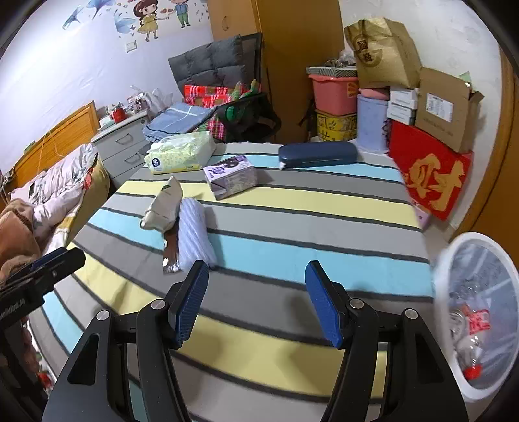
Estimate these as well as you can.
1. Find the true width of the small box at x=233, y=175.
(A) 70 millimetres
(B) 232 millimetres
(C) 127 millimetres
(A) 70 millimetres
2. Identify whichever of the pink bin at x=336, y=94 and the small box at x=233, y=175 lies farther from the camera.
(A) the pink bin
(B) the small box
(A) the pink bin
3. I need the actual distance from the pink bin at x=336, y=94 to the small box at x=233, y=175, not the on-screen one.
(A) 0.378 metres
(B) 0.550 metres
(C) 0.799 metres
(C) 0.799 metres
